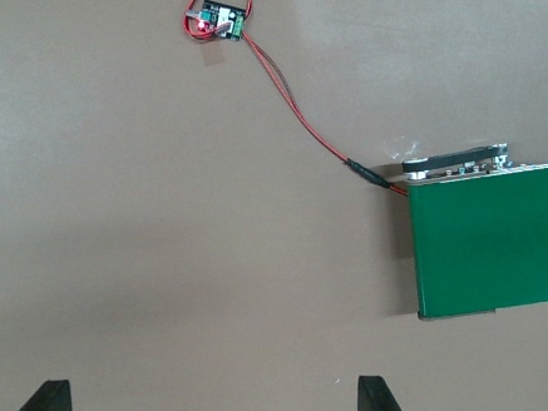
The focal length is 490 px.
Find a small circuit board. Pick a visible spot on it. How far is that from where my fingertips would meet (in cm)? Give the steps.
Where the fingertips would meet: at (218, 389), depth ≈ 16.4 cm
Small circuit board: at (215, 13), depth ≈ 54.1 cm
Forward = object depth − fingertip depth = 54.1 − 16.4 = 37.7 cm
Right of the fingertips ≈ -2.7 cm
Down from the fingertips ≈ -27.7 cm
Straight-line distance = √(forward² + right² + down²) = √(37.7² + (-2.7)² + (-27.7)²) = 46.9 cm
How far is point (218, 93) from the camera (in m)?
0.567
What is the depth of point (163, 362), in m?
0.625
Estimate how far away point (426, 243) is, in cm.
52.3
